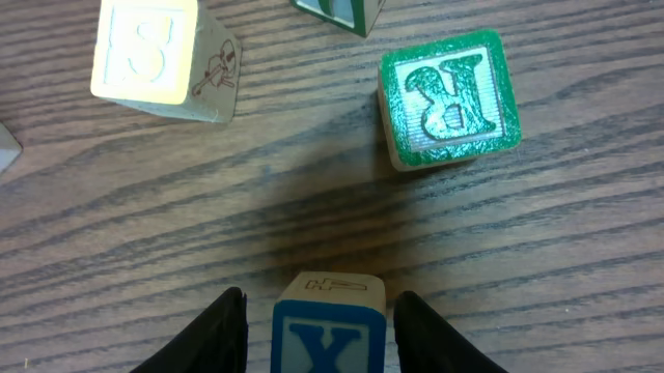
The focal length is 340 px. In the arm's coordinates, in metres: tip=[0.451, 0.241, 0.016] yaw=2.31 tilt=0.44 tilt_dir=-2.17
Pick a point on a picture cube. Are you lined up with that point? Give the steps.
Picture cube: pixel (167, 51)
Going straight down, the gripper lands at: (328, 308)
Error right in the image ~ -0.044 m
Error up in the image ~ 0.072 m
Image right, in the arm's axes = (cos(yaw), sin(yaw)) = (cos(2.31), sin(2.31)) = (-0.674, 0.739)
Image up, in the arm's axes = (-sin(yaw), cos(yaw)) = (-0.739, -0.674)
Move = error right * image right + error up * image up = -0.044 * (-0.674, 0.739) + 0.072 * (-0.739, -0.674) = (-0.024, -0.081) m
Target = tip + move = (0.451, 0.241) + (-0.024, -0.081) = (0.427, 0.160) m
Length of the move = sqrt((-0.024)**2 + (-0.081)**2) = 0.084 m
Lined up (within 0.02 m)? 0.084 >= 0.02, so no
